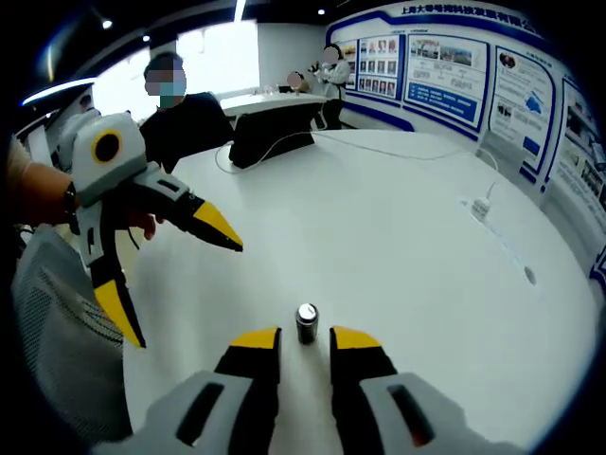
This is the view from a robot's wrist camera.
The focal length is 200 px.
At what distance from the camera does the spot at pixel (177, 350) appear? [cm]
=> From the lens, the spot at pixel (177, 350) is about 14cm away.
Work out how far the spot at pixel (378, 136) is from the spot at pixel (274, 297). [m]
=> Going straight from the spot at pixel (378, 136) to the spot at pixel (274, 297) covers 0.64m.
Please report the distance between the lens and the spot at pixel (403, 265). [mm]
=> Seen from the camera, the spot at pixel (403, 265) lies at a depth of 211mm.
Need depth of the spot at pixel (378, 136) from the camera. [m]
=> Measured from the camera, the spot at pixel (378, 136) is 0.60m away.
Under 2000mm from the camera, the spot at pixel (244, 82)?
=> nope
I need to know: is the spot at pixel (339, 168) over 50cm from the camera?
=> nope
